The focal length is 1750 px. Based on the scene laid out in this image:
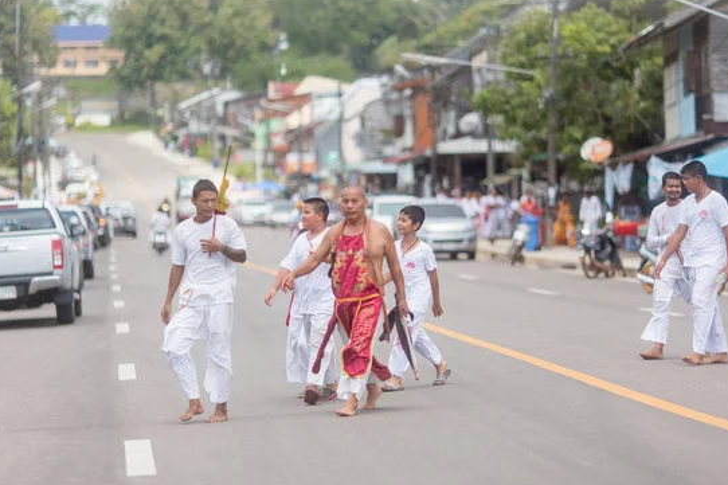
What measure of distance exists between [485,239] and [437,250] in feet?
41.3

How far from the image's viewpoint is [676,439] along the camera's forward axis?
10.7 meters

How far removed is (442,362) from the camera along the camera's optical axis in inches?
586

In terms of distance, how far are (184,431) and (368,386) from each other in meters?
1.52

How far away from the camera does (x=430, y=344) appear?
14887 millimetres

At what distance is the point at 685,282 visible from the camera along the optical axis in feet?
52.3

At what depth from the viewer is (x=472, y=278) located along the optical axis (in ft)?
114

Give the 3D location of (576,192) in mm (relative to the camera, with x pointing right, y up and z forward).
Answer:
(7636, 1782, 62815)

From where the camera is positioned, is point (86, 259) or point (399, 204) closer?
point (86, 259)

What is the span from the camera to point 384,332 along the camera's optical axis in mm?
12752

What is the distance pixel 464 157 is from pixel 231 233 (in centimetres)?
6763

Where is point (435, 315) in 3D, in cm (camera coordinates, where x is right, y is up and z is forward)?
(59, -60, 1442)

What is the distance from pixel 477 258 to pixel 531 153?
32.6 feet

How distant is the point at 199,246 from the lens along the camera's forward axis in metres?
12.5

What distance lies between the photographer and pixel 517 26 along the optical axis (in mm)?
58235

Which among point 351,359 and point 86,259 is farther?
point 86,259

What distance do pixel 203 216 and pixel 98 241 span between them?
4959cm

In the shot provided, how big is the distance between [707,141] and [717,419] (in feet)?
102

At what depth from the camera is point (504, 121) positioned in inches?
2261

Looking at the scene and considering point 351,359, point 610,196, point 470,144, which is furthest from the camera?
point 470,144

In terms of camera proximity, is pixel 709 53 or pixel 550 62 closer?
pixel 709 53

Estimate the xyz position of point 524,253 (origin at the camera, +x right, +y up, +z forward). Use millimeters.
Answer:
(4376, -293, 47740)

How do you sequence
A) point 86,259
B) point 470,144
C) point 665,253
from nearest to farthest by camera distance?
point 665,253, point 86,259, point 470,144
